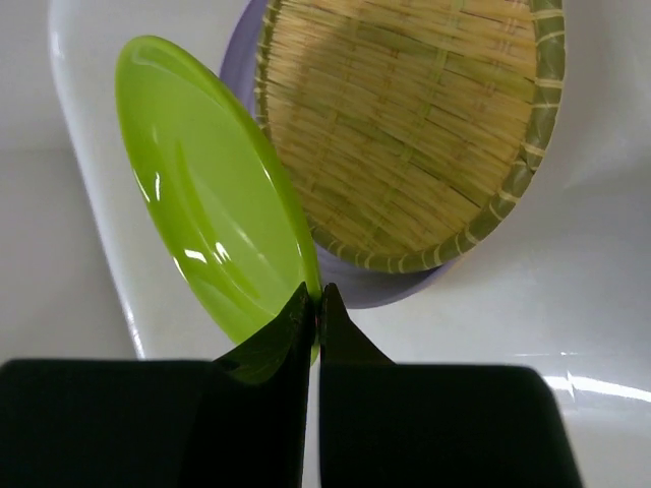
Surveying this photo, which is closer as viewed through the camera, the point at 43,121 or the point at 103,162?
the point at 103,162

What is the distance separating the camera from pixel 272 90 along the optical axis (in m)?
0.245

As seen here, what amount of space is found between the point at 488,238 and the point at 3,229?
657mm

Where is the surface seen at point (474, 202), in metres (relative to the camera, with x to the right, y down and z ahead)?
(0.060, -0.016, 0.170)

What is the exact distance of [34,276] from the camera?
0.577 m

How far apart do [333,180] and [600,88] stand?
135 millimetres

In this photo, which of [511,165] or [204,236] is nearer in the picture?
[511,165]

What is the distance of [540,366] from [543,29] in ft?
0.513

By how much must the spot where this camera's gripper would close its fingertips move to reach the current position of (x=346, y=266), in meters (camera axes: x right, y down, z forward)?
(0.013, -0.004, 0.091)

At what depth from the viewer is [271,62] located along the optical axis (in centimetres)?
23.9

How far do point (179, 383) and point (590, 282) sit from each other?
197 millimetres

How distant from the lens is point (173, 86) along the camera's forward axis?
0.169 meters

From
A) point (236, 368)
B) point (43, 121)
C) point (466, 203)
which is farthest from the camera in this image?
point (43, 121)

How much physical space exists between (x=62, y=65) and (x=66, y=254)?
45.6cm

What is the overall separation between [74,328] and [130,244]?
0.457m

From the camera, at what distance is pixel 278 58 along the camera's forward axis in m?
0.235

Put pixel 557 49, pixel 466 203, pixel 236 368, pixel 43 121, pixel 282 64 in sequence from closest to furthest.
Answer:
pixel 236 368 → pixel 557 49 → pixel 466 203 → pixel 282 64 → pixel 43 121

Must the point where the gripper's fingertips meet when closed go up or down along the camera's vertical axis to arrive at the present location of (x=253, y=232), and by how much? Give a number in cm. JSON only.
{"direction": "up", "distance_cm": 2.3}

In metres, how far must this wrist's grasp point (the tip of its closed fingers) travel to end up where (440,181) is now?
0.080

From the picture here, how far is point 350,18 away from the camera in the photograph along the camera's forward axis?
201mm

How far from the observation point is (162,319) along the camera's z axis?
0.253 m

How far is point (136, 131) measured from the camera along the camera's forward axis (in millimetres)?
199

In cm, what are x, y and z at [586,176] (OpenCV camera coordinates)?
(11.1, -2.8, 17.3)

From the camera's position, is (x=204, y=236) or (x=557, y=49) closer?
(x=557, y=49)

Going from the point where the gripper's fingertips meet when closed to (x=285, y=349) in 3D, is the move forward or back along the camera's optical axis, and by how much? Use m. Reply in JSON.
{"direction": "back", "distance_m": 0.064}

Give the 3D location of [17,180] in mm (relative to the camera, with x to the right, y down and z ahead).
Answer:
(-469, -90, 585)

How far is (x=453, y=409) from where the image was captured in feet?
0.103
